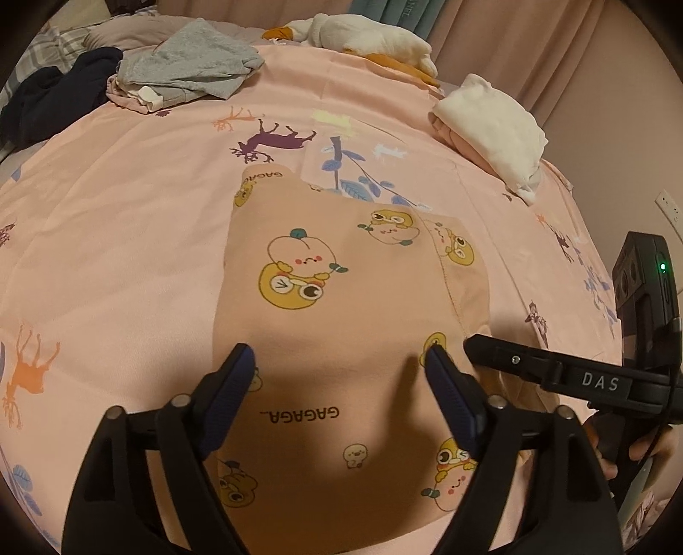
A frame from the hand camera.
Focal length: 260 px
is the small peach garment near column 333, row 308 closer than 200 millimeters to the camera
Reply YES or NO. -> YES.
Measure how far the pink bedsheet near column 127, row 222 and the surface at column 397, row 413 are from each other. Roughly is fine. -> ~222 millimeters.
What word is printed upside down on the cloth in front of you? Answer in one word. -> GAGAGA
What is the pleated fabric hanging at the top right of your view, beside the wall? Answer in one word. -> Curtain
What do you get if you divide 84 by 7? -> 12
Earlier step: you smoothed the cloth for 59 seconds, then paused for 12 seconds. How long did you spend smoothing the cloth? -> 59 seconds
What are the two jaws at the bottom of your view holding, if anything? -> They are open and holding nothing.
